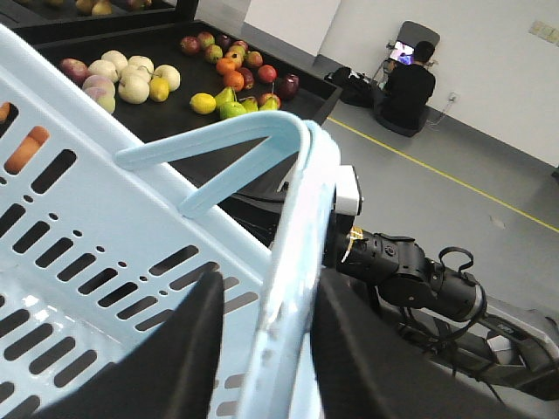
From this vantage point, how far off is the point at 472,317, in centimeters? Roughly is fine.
Approximately 51cm.
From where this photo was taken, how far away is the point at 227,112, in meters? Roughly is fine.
Approximately 1.28m.
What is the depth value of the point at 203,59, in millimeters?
Approximately 1728mm.
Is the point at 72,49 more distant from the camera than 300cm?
No.
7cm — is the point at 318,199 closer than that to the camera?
No.
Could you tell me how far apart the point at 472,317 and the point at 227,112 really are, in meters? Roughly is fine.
Approximately 0.93m.
